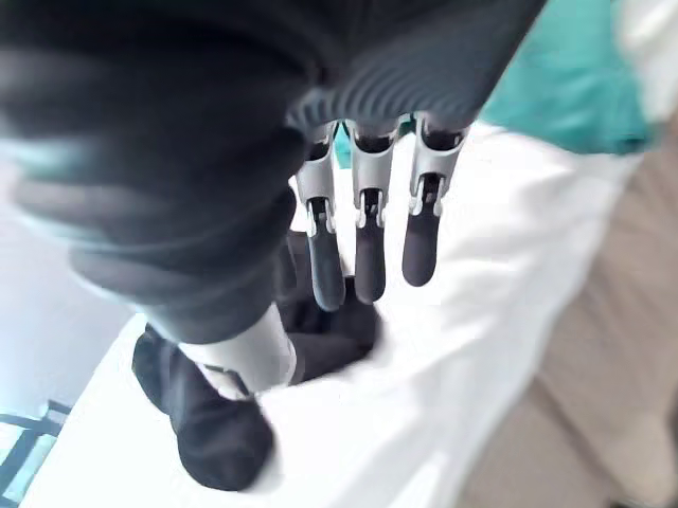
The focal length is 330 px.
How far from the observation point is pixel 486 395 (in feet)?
0.863

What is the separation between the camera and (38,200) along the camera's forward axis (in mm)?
54

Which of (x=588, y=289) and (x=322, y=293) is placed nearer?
(x=322, y=293)

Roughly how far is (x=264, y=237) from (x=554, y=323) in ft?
0.936

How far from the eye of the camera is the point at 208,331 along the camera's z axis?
7.9 cm

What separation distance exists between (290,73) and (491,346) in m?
0.278

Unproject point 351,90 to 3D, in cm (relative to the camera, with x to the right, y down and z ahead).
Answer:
(0.6, -3.7, 6.9)

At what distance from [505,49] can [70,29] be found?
2.95 inches

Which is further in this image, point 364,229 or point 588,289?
point 588,289

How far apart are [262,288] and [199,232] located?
22 millimetres

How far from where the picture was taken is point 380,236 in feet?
0.535

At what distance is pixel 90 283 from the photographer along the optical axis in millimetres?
66

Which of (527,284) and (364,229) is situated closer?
(364,229)

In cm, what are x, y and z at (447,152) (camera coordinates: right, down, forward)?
(4.5, -4.2, 12.0)

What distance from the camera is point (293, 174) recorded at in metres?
0.067

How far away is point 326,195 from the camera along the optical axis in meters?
0.143

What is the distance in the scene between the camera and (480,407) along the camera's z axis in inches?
10.27
